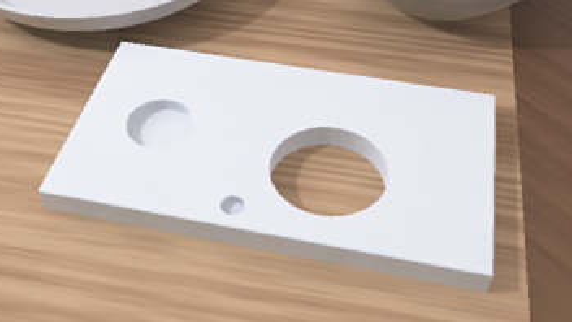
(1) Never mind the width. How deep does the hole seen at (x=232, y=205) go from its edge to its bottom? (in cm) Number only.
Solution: 0.4
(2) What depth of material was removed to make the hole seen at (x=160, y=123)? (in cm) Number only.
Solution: 0.6
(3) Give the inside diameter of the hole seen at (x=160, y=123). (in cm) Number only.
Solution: 2.9
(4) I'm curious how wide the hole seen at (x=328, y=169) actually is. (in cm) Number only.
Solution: 4.7
